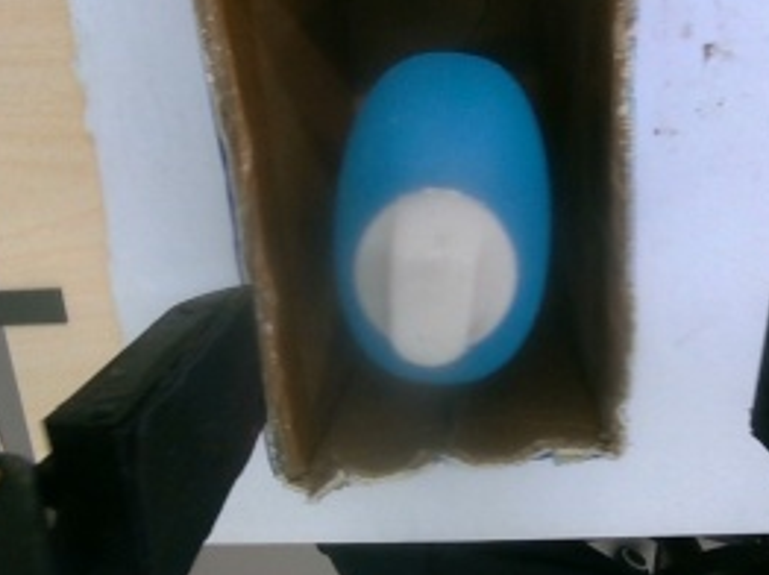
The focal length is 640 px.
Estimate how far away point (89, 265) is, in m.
0.345
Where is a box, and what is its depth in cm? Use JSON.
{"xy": [324, 1], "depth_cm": 25.8}
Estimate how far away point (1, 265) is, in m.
0.351
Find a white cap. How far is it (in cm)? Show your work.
Pixel: (435, 256)
Edges: (373, 324), (497, 220)
Apparent size = sqrt((497 - 373)^2 + (324 - 220)^2) = 162 px
True size ≈ 3.2 cm
Distance = focal length * true size / apparent size = 640 * 3.2 / 162 = 12.6 cm
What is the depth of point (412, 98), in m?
0.151
